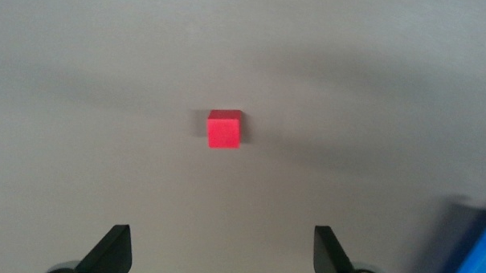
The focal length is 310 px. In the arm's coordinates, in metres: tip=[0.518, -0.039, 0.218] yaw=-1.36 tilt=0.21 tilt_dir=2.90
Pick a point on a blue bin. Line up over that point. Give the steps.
Blue bin: pixel (477, 269)
Where the gripper would land: (250, 130)
Gap right in the image ≈ 0.271 m
Gap up in the image ≈ -0.163 m
Image right, in the arm's axes = (cos(yaw), sin(yaw)) = (cos(-1.36), sin(-1.36)) = (0.209, -0.978)
Image up, in the arm's axes = (-sin(yaw), cos(yaw)) = (0.978, 0.209)
Move = gap right · image right + gap up · image up = 0.271 · (0.209, -0.978) + (-0.163) · (0.978, 0.209) = (-0.103, -0.299) m
New position = tip + move = (0.518, -0.039) + (-0.103, -0.299) = (0.415, -0.338) m
Length of the move = √((-0.103)² + (-0.299)²) = 0.316 m
Lined up already (within 0.02 m)? 0.316 ≥ 0.02, so no
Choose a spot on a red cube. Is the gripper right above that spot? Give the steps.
Red cube: pixel (224, 129)
Where the gripper would land: (250, 130)
Gap right in the image ≈ -0.025 m
Gap up in the image ≈ 0.012 m
Image right, in the arm's axes = (cos(yaw), sin(yaw)) = (cos(-1.36), sin(-1.36)) = (0.209, -0.978)
Image up, in the arm's axes = (-sin(yaw), cos(yaw)) = (0.978, 0.209)
Move = gap right · image right + gap up · image up = -0.025 · (0.209, -0.978) + 0.012 · (0.978, 0.209) = (0.007, 0.027) m
New position = tip + move = (0.518, -0.039) + (0.007, 0.027) = (0.525, -0.012) m
Length of the move = √(0.007² + 0.027²) = 0.028 m
Lined up (within 0.02 m)? 0.028 ≥ 0.02, so no
